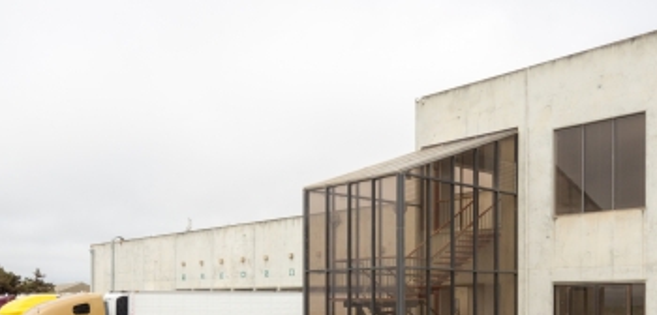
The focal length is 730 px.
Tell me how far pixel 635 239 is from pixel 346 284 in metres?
7.53

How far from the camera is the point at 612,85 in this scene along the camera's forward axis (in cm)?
1800

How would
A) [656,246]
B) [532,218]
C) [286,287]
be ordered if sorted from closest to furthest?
1. [656,246]
2. [532,218]
3. [286,287]

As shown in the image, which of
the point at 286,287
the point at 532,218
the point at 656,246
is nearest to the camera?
the point at 656,246

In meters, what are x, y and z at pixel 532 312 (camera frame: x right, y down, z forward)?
(5.62, 4.27, 19.24)

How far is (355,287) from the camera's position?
1893 cm

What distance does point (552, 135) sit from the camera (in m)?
19.4

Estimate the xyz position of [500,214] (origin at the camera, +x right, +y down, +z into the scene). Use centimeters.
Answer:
(486, 161, 2002)

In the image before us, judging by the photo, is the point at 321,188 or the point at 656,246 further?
the point at 321,188

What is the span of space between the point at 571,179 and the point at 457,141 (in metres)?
4.16

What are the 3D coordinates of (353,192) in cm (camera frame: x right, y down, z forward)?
(71, 94, 1941)

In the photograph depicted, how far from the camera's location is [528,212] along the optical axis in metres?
19.8

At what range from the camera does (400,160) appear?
20758 millimetres

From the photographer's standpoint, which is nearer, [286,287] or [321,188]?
[321,188]

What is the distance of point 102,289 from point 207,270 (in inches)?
788

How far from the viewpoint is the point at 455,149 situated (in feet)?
64.7

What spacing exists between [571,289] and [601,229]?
1.91m

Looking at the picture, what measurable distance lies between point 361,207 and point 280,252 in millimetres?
25746

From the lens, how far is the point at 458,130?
871 inches

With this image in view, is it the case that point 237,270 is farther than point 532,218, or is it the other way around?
point 237,270

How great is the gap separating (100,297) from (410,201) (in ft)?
50.6

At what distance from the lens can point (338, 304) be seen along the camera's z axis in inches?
762

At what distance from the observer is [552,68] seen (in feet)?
64.2
